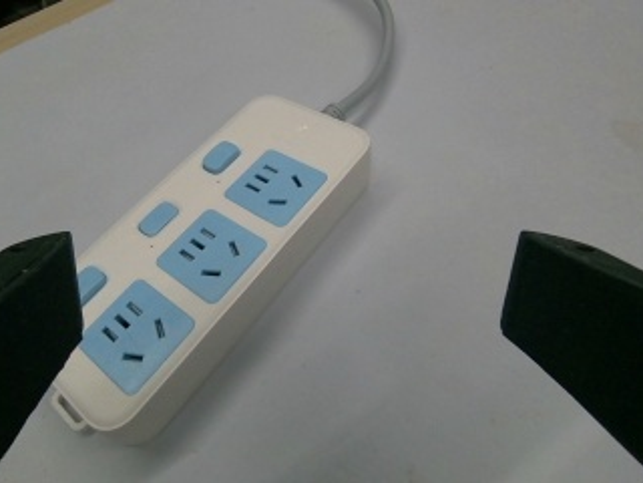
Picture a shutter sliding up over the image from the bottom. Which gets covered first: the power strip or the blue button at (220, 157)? the power strip
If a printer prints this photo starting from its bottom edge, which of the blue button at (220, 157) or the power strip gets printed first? the power strip
